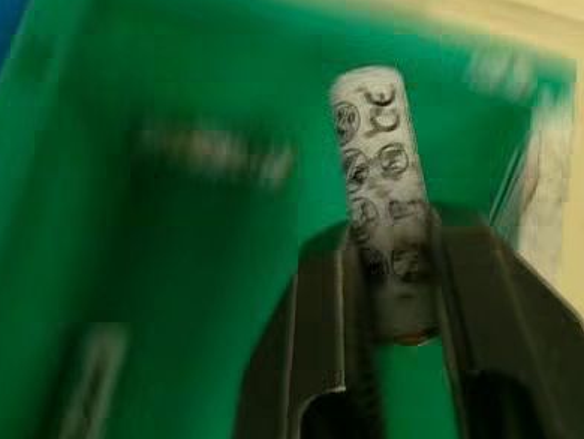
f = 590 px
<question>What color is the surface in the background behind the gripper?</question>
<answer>Mostly green</answer>
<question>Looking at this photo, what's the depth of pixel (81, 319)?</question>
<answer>approximately 172 millimetres</answer>
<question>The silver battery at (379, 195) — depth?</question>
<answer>approximately 98 millimetres</answer>
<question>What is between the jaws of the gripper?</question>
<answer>A pale cylinder with dark printed symbols</answer>
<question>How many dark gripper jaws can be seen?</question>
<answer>Two</answer>
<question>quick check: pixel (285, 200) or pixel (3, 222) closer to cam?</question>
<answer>pixel (3, 222)</answer>
